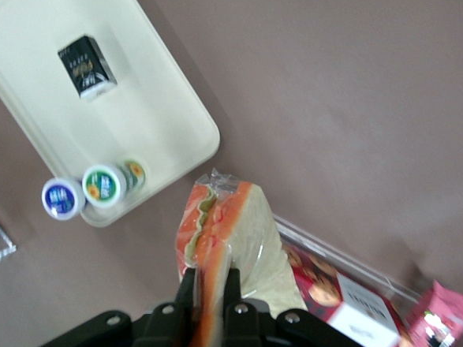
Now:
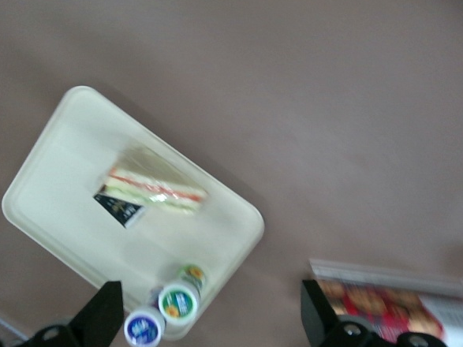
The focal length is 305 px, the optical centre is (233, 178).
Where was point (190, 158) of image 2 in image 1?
[171, 50]
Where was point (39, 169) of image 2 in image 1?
[12, 3]
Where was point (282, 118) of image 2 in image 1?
[281, 43]
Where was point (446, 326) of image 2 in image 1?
[346, 303]
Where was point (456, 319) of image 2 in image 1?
[359, 303]
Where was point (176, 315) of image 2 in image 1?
[96, 196]
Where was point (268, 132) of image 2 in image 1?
[260, 53]
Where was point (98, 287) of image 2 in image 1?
[37, 148]
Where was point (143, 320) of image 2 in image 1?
[62, 189]
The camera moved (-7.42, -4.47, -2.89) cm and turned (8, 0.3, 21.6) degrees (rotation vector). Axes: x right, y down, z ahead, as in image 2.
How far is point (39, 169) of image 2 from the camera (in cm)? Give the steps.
Match in image 1: (12, 3)
Lens distortion: small
Corrected for the turn = (12, 3) rotated by (-8, -0.3, -21.6) degrees = (-19, 141)
Disparity in x = -19 - 39 = -58 px
Pixels from centre = -19 - 233 = -252 px
Depth = (focal length · move right - pixels from centre · move ahead) / disparity = (305 · (-7.42) - (-252) · (-2.89)) / (-58) = (-2263.1 - 728.28) / (-58) = -2991.38 / (-58) = 51.6 cm
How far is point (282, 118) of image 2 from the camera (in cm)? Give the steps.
Match in image 1: (281, 43)
Lens distortion: small
Corrected for the turn = (281, 43) rotated by (-8, -0.3, -21.6) degrees = (234, 83)
Disparity in x = 234 - 282 = -48 px
Pixels from centre = 234 - 233 = 1 px
Depth = (focal length · move right - pixels from centre · move ahead) / disparity = (305 · (-7.42) - 1 · (-2.89)) / (-48) = (-2263.1 - (-2.89)) / (-48) = -2260.21 / (-48) = 47.1 cm
